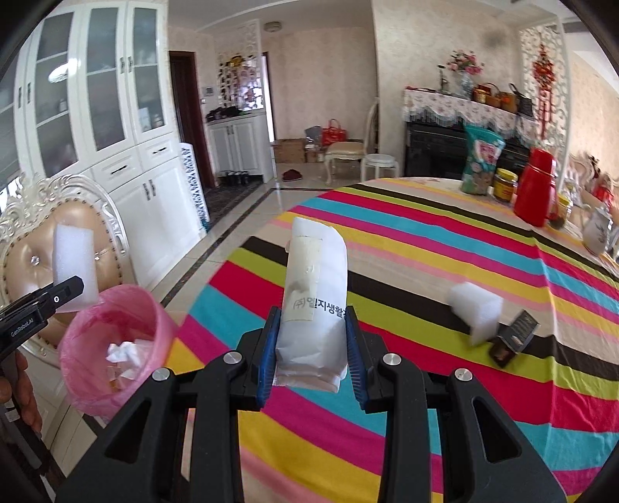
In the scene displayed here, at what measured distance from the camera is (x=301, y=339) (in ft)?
0.342

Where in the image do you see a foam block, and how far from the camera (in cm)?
[476, 313], 24.6 cm

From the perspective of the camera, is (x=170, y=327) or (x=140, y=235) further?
(x=140, y=235)

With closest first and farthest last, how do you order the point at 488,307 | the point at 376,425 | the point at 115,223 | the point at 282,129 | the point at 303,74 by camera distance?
1. the point at 376,425
2. the point at 488,307
3. the point at 115,223
4. the point at 303,74
5. the point at 282,129

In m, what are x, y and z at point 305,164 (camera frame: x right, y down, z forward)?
(-0.098, -1.522, 3.797)

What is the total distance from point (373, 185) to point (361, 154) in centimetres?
213.2

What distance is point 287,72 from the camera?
125.93 inches

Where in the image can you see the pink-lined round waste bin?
(115, 344)

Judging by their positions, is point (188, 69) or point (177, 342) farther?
point (188, 69)

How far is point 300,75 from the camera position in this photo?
3201mm

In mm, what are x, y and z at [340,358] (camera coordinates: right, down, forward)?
(13, 47, 101)

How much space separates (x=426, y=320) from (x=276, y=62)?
4.514 meters

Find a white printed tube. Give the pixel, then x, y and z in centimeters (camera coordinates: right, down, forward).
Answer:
(315,294), at (0.2, 2.0, 11.9)

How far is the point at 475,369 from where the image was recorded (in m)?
0.226

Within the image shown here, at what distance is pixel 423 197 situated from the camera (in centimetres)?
64.2

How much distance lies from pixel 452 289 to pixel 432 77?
2.648 meters

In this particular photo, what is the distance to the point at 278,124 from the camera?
384.9cm

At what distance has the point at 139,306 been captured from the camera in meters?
0.357

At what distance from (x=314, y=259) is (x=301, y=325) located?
38mm

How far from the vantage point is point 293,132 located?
3896 mm
